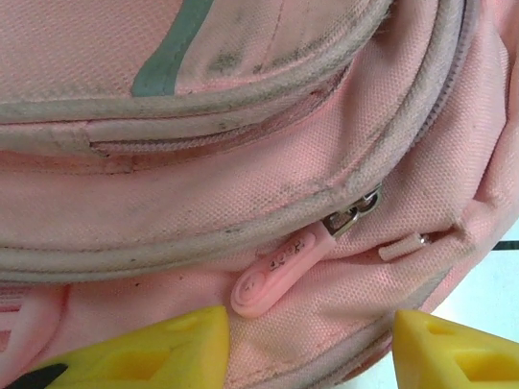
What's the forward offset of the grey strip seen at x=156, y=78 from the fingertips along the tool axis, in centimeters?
It's 1.6 cm.
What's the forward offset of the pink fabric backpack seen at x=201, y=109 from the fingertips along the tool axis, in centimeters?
It's 1.1 cm.
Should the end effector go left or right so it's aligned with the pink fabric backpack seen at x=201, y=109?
It's left for the pink fabric backpack seen at x=201, y=109.
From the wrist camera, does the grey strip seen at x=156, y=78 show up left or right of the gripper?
Left, as far as I can tell.
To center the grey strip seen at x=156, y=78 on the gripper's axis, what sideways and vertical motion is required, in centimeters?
The in-plane displacement from the gripper axis to the grey strip seen at x=156, y=78 amounts to 3.4 cm to the left and 5.8 cm up.
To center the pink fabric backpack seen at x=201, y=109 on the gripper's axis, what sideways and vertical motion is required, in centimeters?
The in-plane displacement from the gripper axis to the pink fabric backpack seen at x=201, y=109 amounts to 2.3 cm to the left and 5.2 cm up.
